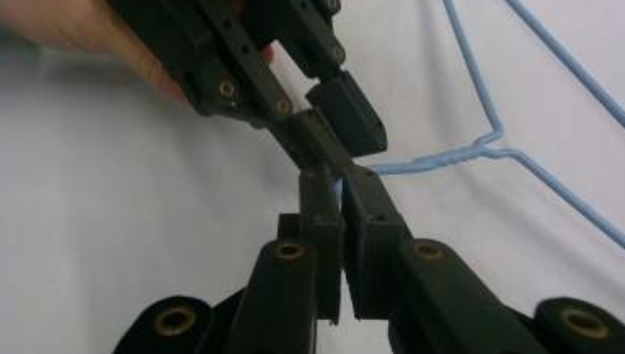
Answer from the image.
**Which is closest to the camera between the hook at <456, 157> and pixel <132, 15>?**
pixel <132, 15>

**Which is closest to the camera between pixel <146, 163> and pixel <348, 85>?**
pixel <348, 85>

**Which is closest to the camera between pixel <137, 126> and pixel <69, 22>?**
pixel <69, 22>

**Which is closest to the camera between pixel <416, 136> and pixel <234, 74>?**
pixel <234, 74>

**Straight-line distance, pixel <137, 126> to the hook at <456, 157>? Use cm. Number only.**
17.9

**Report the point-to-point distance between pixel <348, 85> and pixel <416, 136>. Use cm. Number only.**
6.4

